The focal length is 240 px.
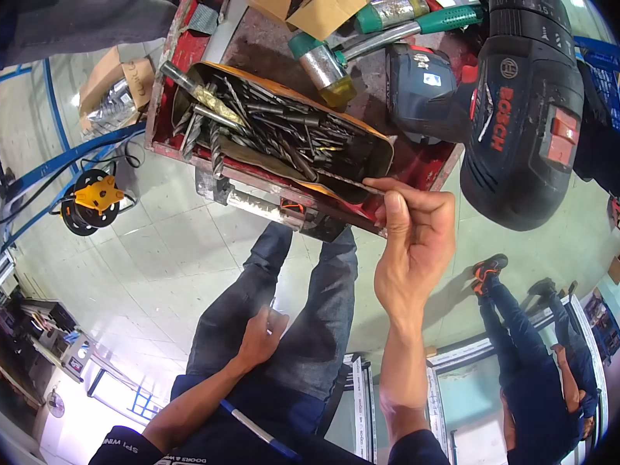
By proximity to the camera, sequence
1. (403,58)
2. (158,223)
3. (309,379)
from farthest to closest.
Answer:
1. (158,223)
2. (309,379)
3. (403,58)

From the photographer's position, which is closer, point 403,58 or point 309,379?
point 403,58

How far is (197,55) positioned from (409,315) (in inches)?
14.99

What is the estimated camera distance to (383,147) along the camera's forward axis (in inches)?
10.70

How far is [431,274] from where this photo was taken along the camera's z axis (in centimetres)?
17.7

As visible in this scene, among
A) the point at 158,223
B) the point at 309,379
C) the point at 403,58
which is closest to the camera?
the point at 403,58

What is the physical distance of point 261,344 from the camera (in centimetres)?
40.2

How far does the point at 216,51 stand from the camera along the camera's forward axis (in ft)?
0.69

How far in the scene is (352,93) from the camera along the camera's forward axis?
222mm

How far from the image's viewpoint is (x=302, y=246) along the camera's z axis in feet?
3.82

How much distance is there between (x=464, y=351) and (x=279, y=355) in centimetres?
187.4

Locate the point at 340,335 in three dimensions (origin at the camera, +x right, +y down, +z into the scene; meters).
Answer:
(0.070, 0.233, 0.503)

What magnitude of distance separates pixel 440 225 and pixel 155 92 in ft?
1.02

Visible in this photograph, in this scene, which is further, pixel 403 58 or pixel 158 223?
pixel 158 223

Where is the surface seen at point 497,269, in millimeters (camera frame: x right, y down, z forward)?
(1126, 230, 1089)

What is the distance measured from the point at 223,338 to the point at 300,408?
22.2 centimetres

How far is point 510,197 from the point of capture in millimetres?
80

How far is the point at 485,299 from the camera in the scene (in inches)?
45.39

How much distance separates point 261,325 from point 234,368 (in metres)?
0.10

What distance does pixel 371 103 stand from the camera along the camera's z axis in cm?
25.1

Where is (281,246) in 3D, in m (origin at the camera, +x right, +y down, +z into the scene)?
(-0.100, 0.048, 0.823)

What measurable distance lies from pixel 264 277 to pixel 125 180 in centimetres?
97.8
